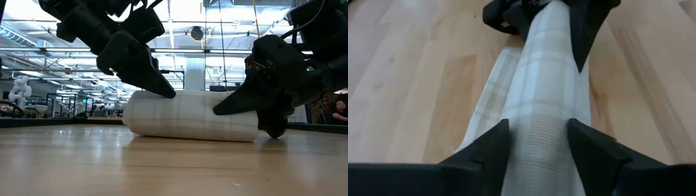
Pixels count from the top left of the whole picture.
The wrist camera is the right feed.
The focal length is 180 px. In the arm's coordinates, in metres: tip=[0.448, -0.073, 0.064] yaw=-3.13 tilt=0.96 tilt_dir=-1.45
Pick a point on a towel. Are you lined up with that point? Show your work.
Towel: at (546, 98)
Going straight down, the gripper lands at: (539, 130)
Gap right in the picture ≈ 0.006 m
Gap up in the picture ≈ 0.020 m
Picture right, in the arm's axes = (cos(yaw), sin(yaw)) = (cos(-3.13), sin(-3.13)) = (-1.000, -0.012)
Picture up, in the arm's axes = (-sin(yaw), cos(yaw)) = (0.012, -1.000)
Move = gap right · picture right + gap up · picture up = 0.006 · (-1.000, -0.012) + 0.020 · (0.012, -1.000) = (-0.006, -0.020) m
New position = tip + move = (0.448, -0.073) + (-0.006, -0.020) = (0.442, -0.093) m
Length of the move = √((-0.006)² + (-0.020)²) = 0.021 m
Lined up (within 0.02 m)? 0.021 ≥ 0.02, so no
